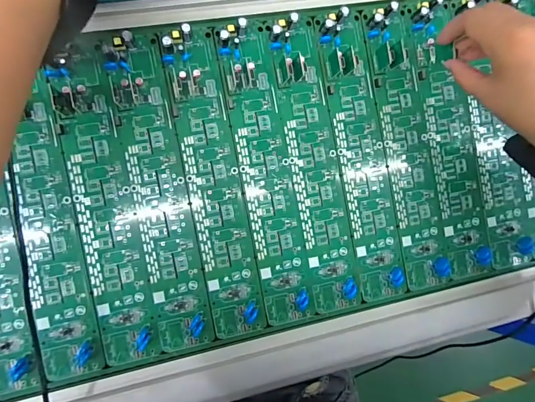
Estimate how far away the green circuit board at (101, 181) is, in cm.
30.4
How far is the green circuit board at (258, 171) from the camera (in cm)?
32.8
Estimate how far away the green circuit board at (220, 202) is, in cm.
31.7
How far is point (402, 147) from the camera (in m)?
0.342
